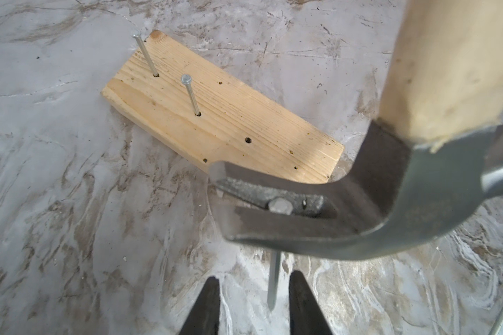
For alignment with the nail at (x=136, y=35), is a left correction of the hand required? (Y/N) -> Y.
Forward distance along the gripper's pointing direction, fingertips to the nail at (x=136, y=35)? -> 6.6 inches.
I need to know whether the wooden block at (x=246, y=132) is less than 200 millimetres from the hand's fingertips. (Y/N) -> Y.
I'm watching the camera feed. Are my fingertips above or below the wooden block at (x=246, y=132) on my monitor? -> Below.
